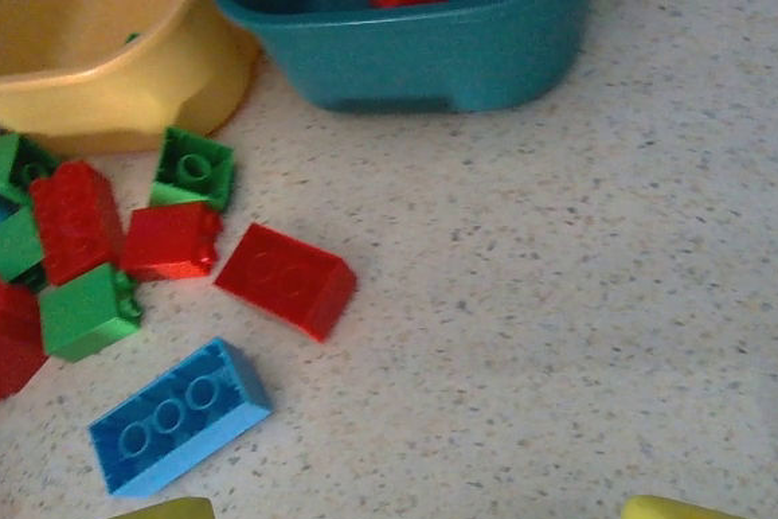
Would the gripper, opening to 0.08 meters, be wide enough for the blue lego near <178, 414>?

Yes.

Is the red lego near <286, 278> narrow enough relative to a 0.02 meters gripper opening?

No.

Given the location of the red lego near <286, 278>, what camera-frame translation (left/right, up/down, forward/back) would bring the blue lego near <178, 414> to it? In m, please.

right 0.043, then up 0.053, then forward 0.002

